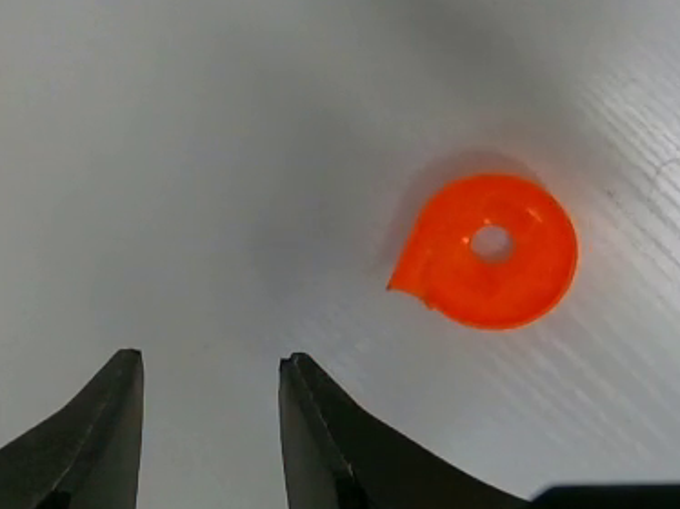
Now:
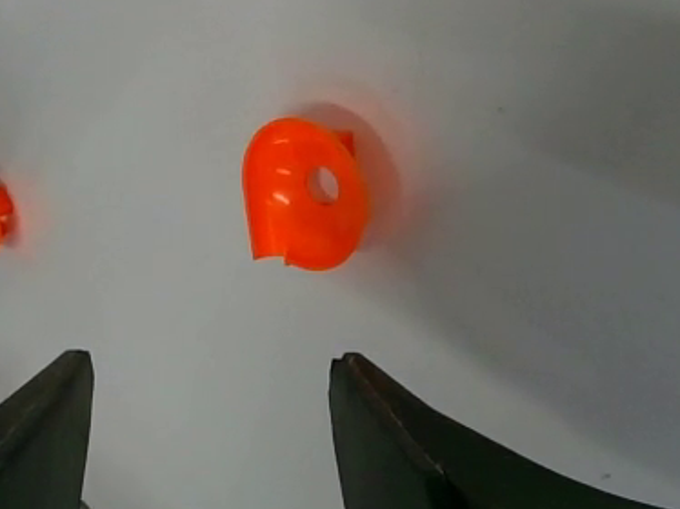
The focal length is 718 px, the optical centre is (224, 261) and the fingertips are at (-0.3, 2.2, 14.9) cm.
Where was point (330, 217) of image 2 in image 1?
[490, 275]
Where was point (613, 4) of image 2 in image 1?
out of view
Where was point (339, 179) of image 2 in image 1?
[516, 245]
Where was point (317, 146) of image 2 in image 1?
[516, 211]
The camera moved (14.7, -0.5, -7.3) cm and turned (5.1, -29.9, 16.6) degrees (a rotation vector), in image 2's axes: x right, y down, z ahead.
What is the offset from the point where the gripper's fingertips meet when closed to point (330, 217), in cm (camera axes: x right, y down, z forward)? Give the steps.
Same point in image 1: (490, 275)
Lens distortion: small
Corrected for the turn = (490, 275) rotated by (-5.1, 29.9, -16.6) degrees = (1079, 177)
Parallax in x = 1079 - 330 = 749 px
Pixels from centre = 1079 - 224 = 855 px
Depth = (focal length × move right - pixels from centre × move ahead) / parallax = (718 × 14.7 - 855 × (-7.3)) / 749 = (10554.6 - (-6241.5)) / 749 = 16796.1 / 749 = 22.4 cm
Right of the camera = (x - centre x) × depth / focal length = (330 - 224) × 22.4 / 718 = 3.3 cm
Down from the camera = (y - centre y) × depth / focal length = (217 - 261) × 22.4 / 718 = -1.4 cm
From the fingertips = (right, down, depth) - fingertips = (3.3, -1.4, 22.4) - (-0.3, 2.2, 14.9) = (3.6, -3.6, 7.5) cm
Between the fingers? no
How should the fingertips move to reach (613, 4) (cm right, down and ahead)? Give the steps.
Same point in image 1: out of view, so can't triangulate
Depth ≈ 15.3 cm
Right of the camera ≈ 8.4 cm
Down from the camera ≈ -5.6 cm
From the fingertips = (right, down, depth) - fingertips = (8.4, -5.6, 15.3) - (-0.3, 2.2, 14.9) = (8.7, -7.8, 0.4) cm
Between the fingers? no
